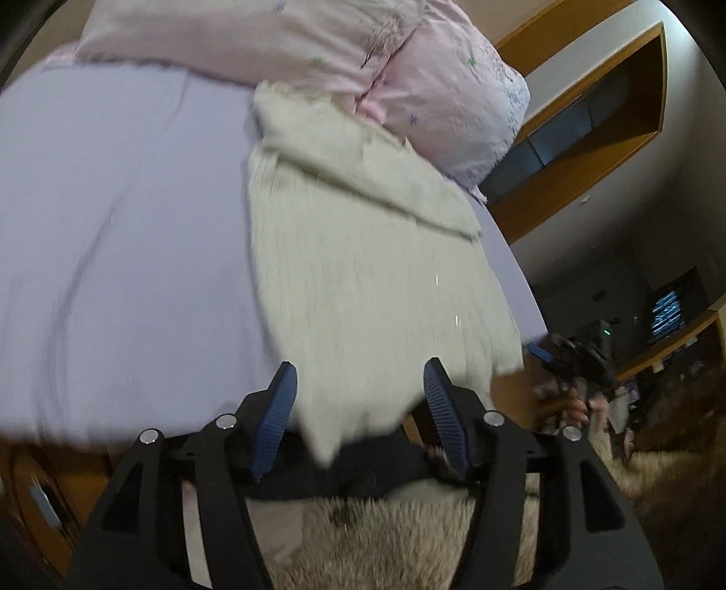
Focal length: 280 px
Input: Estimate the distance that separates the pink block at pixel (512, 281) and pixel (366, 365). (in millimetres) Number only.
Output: not in view
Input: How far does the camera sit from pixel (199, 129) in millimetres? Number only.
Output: 210
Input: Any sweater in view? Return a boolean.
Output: true
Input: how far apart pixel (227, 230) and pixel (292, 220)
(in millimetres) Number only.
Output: 62
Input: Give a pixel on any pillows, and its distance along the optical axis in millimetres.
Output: (409, 59), 381 mm
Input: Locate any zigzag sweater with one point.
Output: not in the image
